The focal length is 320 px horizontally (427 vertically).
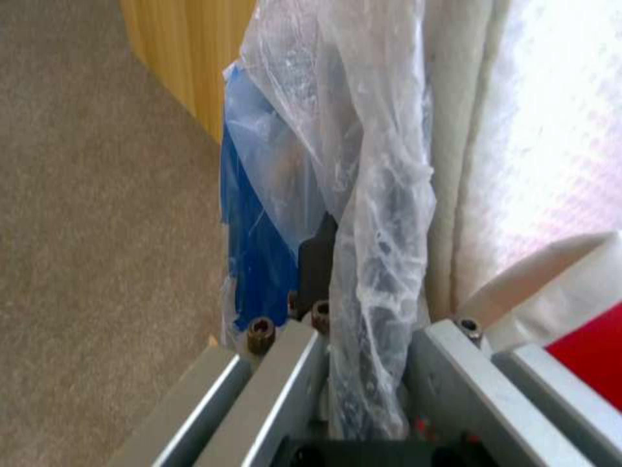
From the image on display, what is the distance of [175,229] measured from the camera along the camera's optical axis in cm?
49.2

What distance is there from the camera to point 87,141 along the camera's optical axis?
52.4cm

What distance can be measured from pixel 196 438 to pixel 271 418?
0.017 metres

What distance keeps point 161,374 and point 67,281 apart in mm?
168

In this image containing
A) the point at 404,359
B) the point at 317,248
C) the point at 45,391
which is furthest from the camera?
the point at 45,391

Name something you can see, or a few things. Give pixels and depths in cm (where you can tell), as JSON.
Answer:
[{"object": "blue wall", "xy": [249, 253]}, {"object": "liner", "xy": [370, 195], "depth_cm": 9.2}]

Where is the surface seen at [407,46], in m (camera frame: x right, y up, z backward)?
(0.027, 0.039, -0.087)

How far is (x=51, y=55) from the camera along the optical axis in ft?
1.910

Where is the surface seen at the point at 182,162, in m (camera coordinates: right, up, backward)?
(-0.220, 0.094, -0.543)

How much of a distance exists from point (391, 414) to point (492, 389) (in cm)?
2.9

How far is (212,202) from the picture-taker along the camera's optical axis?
0.526m

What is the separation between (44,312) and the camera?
1.345 feet

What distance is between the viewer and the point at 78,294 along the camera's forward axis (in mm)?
427

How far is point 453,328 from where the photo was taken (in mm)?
92

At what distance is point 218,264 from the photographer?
485 millimetres

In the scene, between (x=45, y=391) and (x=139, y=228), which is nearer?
(x=45, y=391)

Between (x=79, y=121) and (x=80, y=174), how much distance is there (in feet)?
0.292

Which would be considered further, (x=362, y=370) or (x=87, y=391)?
(x=87, y=391)
